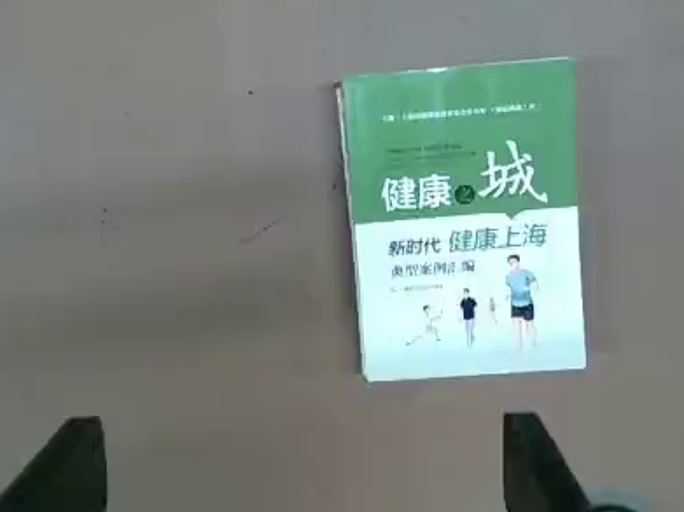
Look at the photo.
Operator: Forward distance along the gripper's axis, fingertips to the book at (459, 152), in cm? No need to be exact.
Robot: 36cm.
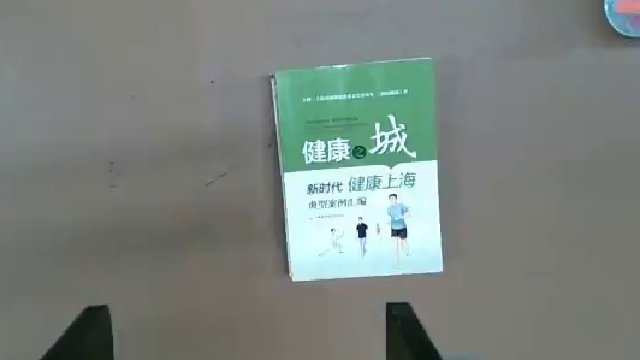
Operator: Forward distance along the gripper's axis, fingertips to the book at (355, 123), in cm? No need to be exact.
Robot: 36cm.
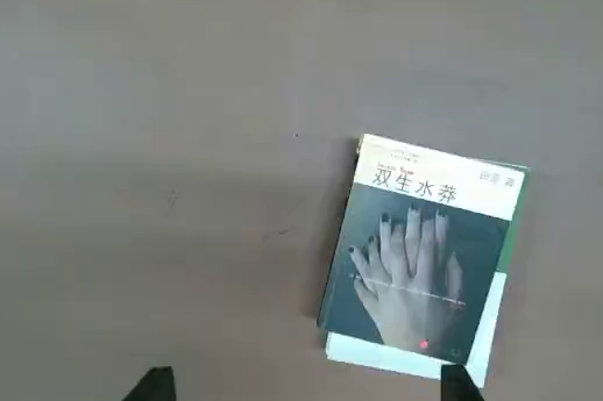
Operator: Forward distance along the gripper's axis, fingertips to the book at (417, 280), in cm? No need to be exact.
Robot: 31cm.
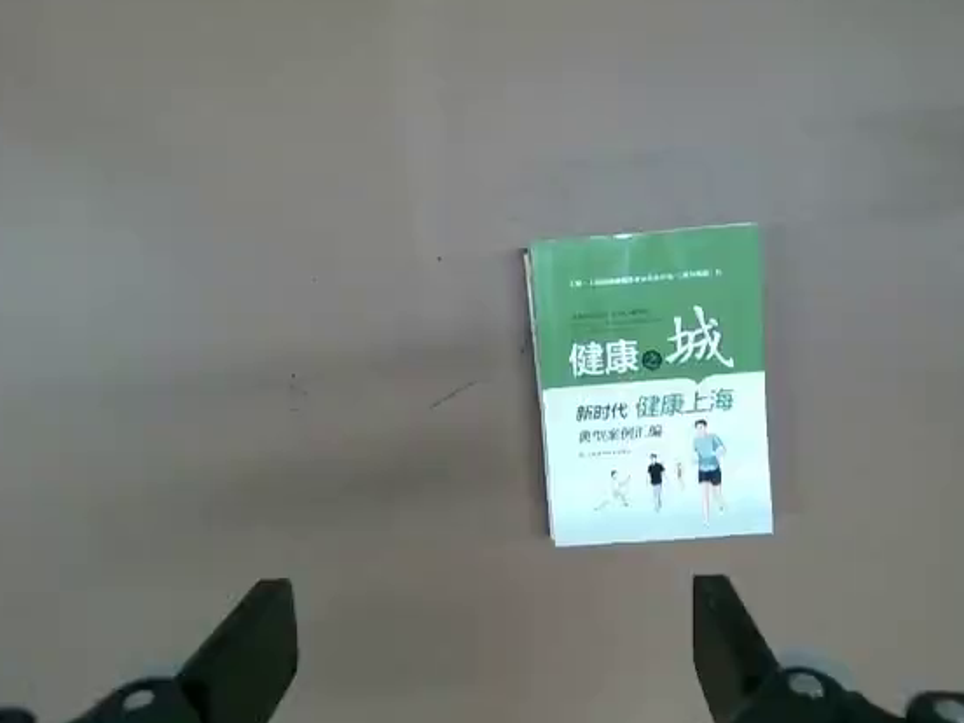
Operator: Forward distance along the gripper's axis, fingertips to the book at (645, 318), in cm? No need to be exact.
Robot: 36cm.
